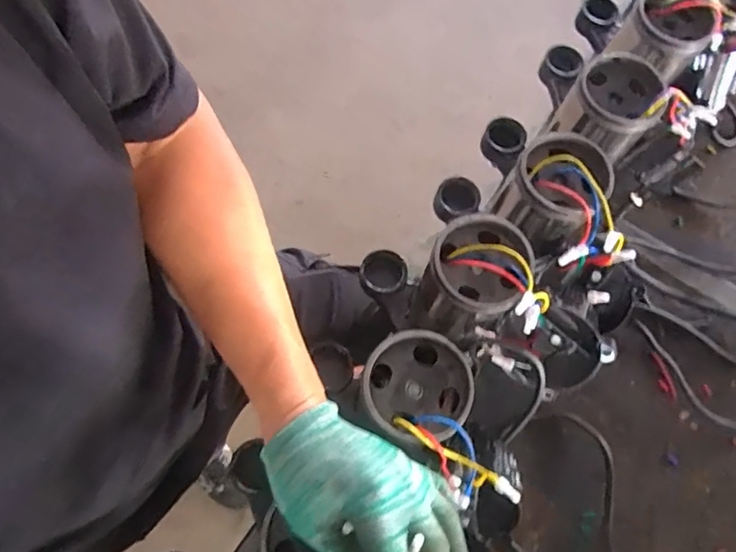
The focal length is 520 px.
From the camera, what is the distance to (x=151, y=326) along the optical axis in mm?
380

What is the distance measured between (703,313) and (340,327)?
17.61 inches

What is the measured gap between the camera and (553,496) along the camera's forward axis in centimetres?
57.6

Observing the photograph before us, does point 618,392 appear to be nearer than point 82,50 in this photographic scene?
No

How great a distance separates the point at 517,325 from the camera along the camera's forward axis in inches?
21.13

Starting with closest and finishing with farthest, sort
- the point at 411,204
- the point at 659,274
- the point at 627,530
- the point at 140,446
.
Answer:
the point at 140,446 < the point at 627,530 < the point at 659,274 < the point at 411,204

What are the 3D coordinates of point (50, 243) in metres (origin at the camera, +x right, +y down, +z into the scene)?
(-0.158, -0.016, 0.260)

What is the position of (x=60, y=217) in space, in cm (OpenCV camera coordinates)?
(-15.7, -3.0, 26.6)

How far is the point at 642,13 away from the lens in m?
0.572

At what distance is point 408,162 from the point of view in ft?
7.302

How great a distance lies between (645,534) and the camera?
0.570m

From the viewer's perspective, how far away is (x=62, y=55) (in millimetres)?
253

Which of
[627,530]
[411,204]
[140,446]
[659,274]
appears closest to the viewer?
[140,446]

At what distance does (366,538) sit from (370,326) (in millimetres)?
340

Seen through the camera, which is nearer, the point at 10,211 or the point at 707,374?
the point at 10,211

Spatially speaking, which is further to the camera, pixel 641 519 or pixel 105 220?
pixel 641 519

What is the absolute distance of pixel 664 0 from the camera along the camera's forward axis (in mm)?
591

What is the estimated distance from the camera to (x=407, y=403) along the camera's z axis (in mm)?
431

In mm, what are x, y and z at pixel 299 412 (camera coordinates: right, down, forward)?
(-48, 95, 362)

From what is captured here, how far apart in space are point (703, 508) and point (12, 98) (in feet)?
2.350

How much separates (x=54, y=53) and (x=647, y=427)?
2.162 ft

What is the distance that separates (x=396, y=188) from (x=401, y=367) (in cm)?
183.7

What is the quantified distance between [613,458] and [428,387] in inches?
11.78
